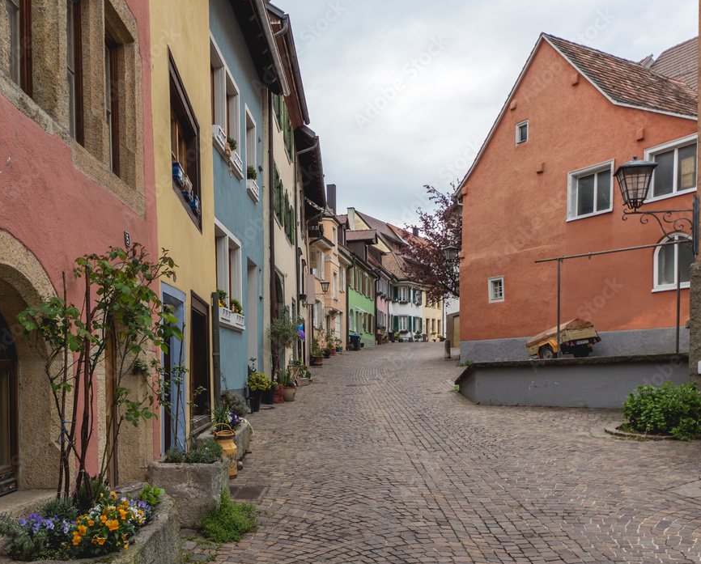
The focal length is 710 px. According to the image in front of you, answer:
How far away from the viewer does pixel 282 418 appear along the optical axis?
12022 mm

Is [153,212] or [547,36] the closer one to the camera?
[153,212]

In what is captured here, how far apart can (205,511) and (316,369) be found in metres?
19.6

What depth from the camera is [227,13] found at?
11.0 metres

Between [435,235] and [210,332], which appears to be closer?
[210,332]

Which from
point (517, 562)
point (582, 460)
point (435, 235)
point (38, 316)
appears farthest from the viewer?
point (435, 235)

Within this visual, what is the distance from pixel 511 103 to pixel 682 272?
704 centimetres

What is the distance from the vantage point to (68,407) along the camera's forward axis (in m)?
4.07

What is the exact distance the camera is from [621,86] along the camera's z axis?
1685 cm

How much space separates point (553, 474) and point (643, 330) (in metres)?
8.75

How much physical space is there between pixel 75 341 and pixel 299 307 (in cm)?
1985

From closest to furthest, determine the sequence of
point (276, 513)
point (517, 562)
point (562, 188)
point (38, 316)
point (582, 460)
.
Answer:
point (38, 316) < point (517, 562) < point (276, 513) < point (582, 460) < point (562, 188)

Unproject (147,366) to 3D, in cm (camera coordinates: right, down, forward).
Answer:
(-161, 67, 565)

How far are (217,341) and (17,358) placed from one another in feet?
18.0

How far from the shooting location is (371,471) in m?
7.63

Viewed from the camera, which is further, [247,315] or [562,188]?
[562,188]

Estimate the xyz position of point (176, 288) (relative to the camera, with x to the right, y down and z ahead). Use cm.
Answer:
(-174, 6, 715)

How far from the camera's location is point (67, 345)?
143 inches

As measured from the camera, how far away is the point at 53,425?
3.94 metres

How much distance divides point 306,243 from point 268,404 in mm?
14811

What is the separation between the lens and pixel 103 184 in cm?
493

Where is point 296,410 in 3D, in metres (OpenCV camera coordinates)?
(-0.99, 2.37, 13.18)

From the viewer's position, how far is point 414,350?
3445 cm
